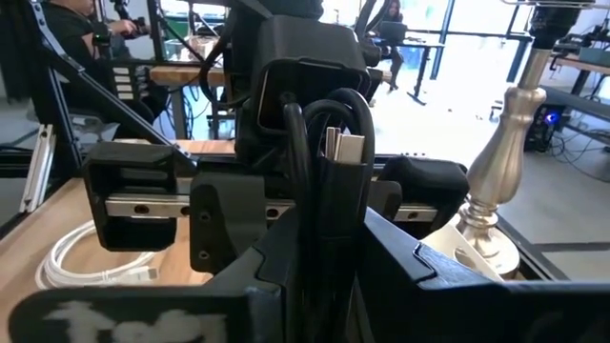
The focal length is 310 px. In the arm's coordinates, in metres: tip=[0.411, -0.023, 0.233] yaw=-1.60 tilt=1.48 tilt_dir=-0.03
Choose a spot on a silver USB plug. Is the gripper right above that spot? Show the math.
Silver USB plug: at (343, 148)
Where the gripper would land: (334, 222)
Gap right in the image ~ -0.001 m
Gap up in the image ~ -0.013 m (measured in the arm's xy plane; from this camera angle, the point appears above the landing spot)
Image right, in the arm's axes = (cos(yaw), sin(yaw)) = (cos(-1.60), sin(-1.60)) = (-0.029, -1.000)
Image up, in the arm's axes = (-sin(yaw), cos(yaw)) = (1.000, -0.029)
Move = gap right * image right + gap up * image up = -0.001 * (-0.029, -1.000) + (-0.013) * (1.000, -0.029) = (-0.013, 0.001) m
Goal = tip + move = (0.411, -0.023) + (-0.013, 0.001) = (0.398, -0.022) m
Distance to move = sqrt((-0.013)**2 + 0.001**2) = 0.013 m
Lined up (within 0.02 m)? 0.013 < 0.02, so yes
